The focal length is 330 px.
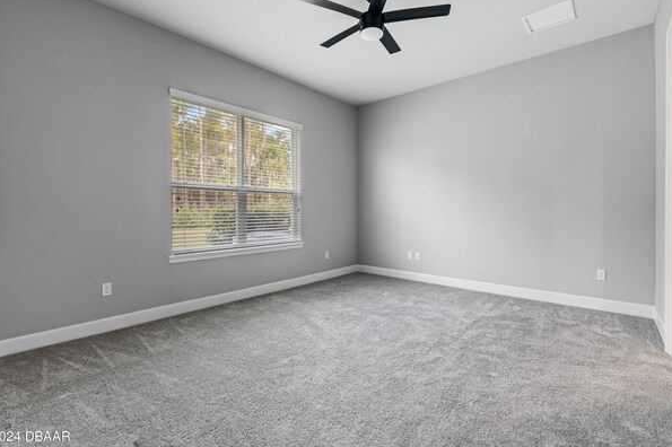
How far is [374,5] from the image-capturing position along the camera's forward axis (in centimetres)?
261

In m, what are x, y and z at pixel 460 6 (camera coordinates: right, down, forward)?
(1.15, -2.01, 3.03)

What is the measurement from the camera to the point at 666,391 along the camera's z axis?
80.7 inches

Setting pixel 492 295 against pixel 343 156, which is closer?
pixel 492 295

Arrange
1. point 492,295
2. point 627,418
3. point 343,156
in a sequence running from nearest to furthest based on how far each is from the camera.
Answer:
1. point 627,418
2. point 492,295
3. point 343,156

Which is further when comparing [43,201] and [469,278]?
[469,278]

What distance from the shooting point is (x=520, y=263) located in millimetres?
4269

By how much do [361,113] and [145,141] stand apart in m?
3.75

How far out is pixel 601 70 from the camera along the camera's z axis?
363 cm

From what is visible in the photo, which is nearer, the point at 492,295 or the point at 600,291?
the point at 600,291

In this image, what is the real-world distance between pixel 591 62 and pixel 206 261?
16.2 ft

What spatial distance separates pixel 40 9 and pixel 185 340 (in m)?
3.01

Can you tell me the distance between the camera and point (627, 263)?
352cm

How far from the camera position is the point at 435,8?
8.40 ft

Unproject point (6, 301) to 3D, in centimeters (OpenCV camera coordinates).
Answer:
(-255, 61, 264)

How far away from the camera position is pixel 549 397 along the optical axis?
2.01 m

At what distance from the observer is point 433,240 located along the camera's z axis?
5142mm

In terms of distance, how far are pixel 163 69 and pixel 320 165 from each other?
252cm

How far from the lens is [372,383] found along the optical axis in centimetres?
221

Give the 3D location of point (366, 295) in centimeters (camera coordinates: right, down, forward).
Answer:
(41, 96, 449)

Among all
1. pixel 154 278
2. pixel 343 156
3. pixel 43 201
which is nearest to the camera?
pixel 43 201

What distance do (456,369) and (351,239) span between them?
12.3ft

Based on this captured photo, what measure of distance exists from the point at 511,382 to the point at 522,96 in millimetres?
3551
